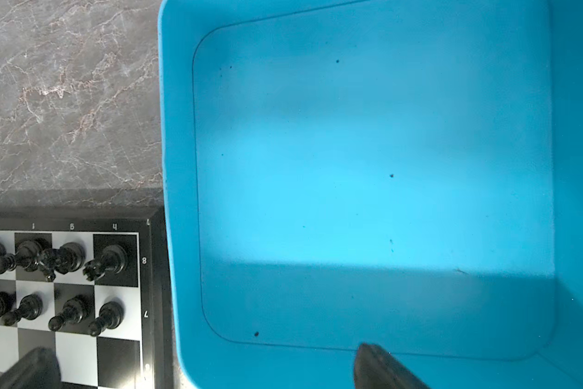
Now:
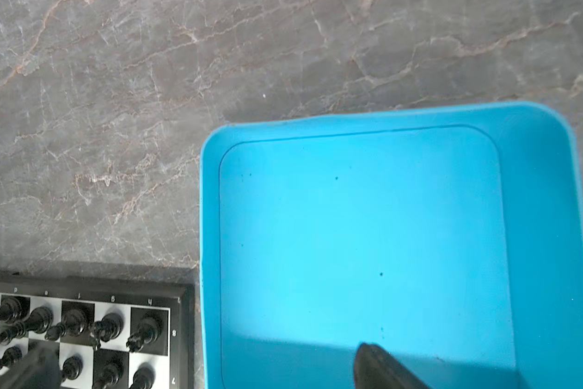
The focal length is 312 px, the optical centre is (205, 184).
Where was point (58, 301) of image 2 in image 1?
[11, 234]
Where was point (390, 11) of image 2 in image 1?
out of view
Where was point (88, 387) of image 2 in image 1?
[48, 326]
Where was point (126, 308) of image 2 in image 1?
[88, 236]
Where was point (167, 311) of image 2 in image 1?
[135, 236]
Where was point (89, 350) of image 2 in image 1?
[49, 287]
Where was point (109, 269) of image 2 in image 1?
[69, 196]
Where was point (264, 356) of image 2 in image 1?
[251, 281]
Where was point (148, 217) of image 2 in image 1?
[111, 131]
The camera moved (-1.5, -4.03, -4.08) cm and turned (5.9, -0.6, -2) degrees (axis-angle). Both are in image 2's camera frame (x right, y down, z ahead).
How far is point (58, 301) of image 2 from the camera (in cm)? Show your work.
Match in image 1: (11, 234)
Lens distortion: small, but non-square pixels can throw off triangulation
Depth by eye: about 25.7 cm
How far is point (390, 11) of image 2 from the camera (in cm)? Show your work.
Match in image 1: out of view, so can't triangulate
Depth by eye: about 22.6 cm
